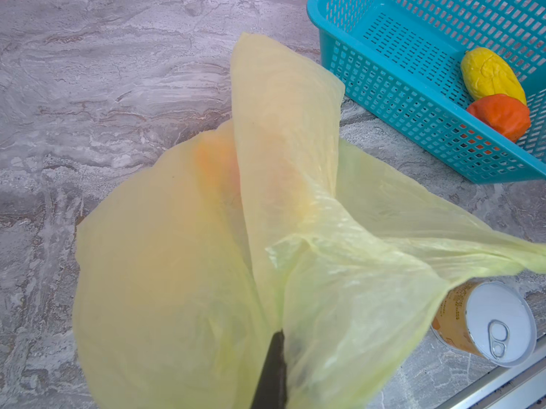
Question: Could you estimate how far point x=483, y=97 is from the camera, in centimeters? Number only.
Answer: 32.4

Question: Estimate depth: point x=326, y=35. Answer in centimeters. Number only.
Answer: 29.3

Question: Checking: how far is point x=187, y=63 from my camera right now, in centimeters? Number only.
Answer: 37.7

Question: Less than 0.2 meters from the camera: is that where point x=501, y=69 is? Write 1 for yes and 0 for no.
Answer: 0

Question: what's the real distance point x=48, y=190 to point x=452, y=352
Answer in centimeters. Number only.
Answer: 52.5

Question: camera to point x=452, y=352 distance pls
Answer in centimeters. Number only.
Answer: 28.4

